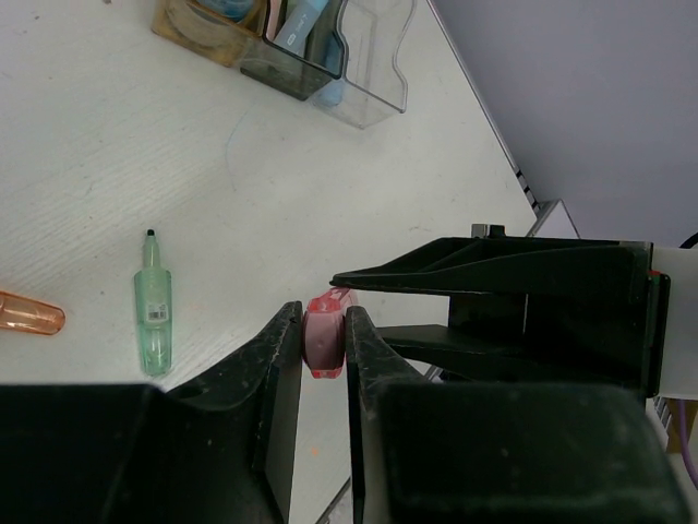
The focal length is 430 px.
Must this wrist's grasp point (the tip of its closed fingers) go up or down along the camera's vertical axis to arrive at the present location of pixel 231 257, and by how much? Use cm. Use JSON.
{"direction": "up", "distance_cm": 2.5}

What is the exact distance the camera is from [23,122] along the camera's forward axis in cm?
30.8

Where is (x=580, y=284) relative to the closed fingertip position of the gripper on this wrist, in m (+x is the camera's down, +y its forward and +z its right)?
(-0.010, 0.015, 0.098)

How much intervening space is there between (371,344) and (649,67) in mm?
615

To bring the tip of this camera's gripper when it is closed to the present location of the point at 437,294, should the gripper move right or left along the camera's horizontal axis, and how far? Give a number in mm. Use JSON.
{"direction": "right", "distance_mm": 48}

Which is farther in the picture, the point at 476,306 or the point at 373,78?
the point at 373,78

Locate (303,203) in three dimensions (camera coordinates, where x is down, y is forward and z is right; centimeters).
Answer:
(-6.4, 43.8, -3.8)

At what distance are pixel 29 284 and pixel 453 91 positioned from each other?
0.538 m

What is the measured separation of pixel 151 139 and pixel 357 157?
8.57 inches

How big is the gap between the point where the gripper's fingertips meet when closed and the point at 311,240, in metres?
0.294

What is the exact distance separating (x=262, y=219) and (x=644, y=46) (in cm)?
50.3

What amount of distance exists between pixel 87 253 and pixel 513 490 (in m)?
0.357

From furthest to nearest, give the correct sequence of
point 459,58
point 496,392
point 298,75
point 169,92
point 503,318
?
point 459,58
point 298,75
point 169,92
point 503,318
point 496,392

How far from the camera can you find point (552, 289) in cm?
17.0

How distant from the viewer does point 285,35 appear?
1.336ft

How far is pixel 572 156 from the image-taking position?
0.646 meters

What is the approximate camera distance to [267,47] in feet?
1.193

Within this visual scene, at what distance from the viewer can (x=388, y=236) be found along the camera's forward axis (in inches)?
19.66

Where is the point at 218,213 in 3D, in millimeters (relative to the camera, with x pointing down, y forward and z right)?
(-47, 386, -110)

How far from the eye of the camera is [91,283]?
324 mm

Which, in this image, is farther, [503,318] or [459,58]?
[459,58]

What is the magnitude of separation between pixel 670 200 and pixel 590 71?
220 mm

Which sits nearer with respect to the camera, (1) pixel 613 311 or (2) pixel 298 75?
(1) pixel 613 311

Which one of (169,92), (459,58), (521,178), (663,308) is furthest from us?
(521,178)

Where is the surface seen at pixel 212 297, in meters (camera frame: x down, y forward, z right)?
(0.028, 0.377, -0.113)

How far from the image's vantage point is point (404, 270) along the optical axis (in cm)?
21.3

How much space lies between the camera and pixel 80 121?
12.95 inches
